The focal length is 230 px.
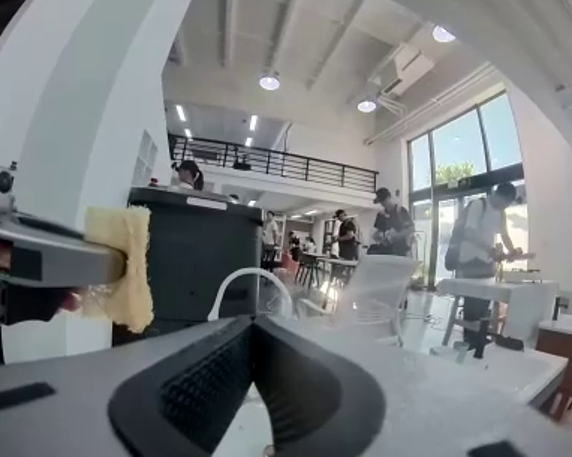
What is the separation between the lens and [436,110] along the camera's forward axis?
4713mm

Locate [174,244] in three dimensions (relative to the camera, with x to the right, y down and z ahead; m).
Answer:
(-0.356, 0.059, 0.669)

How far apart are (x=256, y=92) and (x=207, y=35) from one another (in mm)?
2052

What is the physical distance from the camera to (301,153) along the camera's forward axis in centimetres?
637.1

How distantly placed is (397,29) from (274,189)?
491.9cm

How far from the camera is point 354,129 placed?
6617 millimetres

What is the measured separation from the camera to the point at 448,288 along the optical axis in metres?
1.656

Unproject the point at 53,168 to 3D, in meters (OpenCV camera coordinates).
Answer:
(-0.489, -0.114, 0.316)

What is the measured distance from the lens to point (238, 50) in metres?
4.763

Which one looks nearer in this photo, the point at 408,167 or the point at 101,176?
the point at 101,176

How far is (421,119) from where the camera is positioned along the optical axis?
5239 mm

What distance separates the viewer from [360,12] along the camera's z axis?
319.1 cm

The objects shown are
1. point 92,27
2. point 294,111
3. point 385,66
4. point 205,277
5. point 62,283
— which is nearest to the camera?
point 62,283

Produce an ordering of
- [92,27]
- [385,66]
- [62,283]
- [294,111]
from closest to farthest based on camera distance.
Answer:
[62,283] < [92,27] < [385,66] < [294,111]

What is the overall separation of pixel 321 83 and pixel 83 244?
23.471 ft

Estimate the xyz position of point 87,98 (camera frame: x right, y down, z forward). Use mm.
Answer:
(-437, -283, 333)

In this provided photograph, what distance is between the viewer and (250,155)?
6.087 metres

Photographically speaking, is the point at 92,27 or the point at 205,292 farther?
the point at 205,292

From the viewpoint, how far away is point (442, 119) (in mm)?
4652

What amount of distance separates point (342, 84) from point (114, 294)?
7.210 meters

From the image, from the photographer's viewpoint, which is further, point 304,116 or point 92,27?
point 304,116

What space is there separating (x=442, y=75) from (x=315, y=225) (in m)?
5.156

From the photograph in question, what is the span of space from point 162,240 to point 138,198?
15.3 cm
